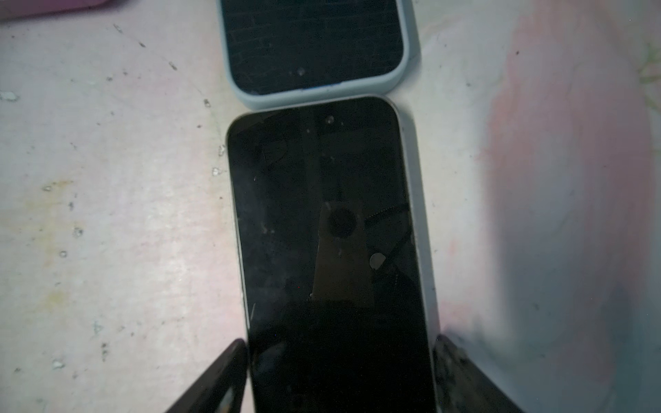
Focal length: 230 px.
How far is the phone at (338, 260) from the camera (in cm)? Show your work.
Actual size ≈ 7.0 cm
Endpoints: (241, 272), (416, 252)
Apparent size = √((416 - 241)² + (272 - 252)²) = 176 px
Depth = focal length × actual size / apparent size = 230 × 7.0 / 176 = 9.1 cm
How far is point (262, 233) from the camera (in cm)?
9.4
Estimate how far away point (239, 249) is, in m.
0.093
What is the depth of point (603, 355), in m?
0.099
